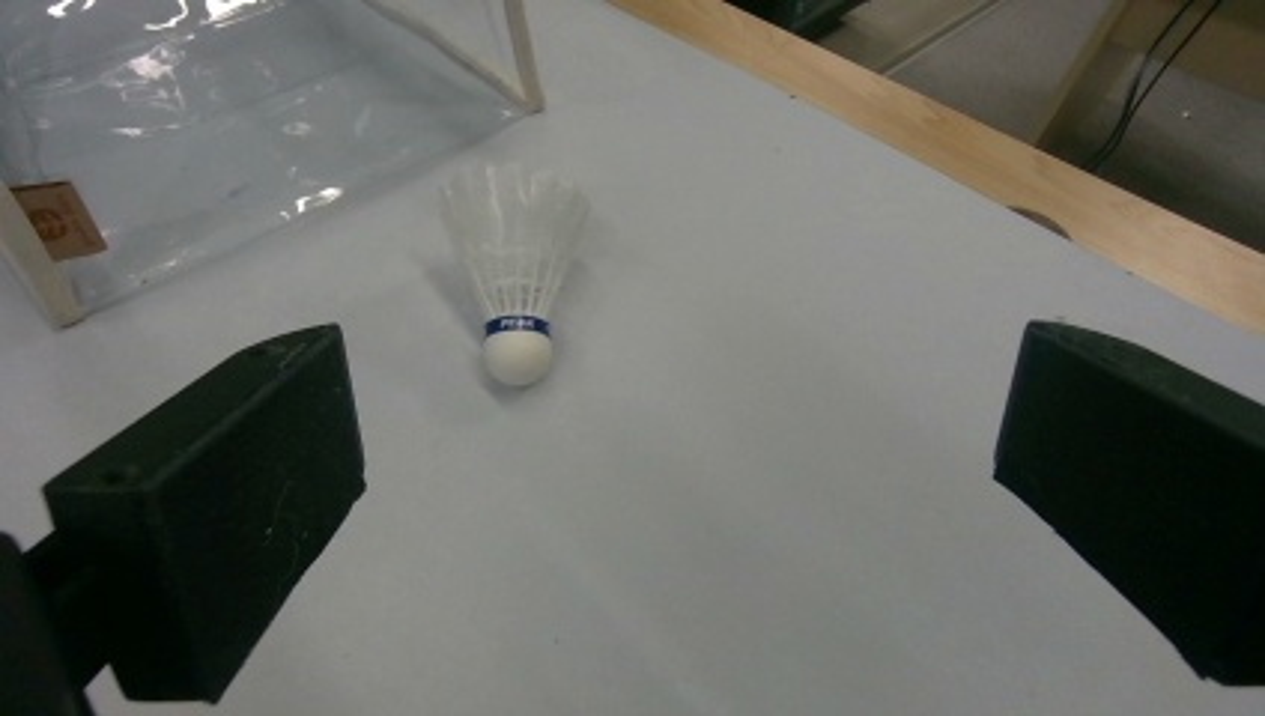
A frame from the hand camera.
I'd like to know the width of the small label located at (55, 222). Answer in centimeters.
1.8 centimeters

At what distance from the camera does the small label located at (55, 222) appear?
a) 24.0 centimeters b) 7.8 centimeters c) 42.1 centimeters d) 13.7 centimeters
a)

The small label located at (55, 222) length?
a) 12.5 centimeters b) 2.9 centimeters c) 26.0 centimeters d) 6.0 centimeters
b)

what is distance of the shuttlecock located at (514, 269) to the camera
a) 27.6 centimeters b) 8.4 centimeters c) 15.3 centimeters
a)

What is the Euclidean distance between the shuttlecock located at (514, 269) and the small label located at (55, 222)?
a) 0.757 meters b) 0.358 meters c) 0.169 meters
c)

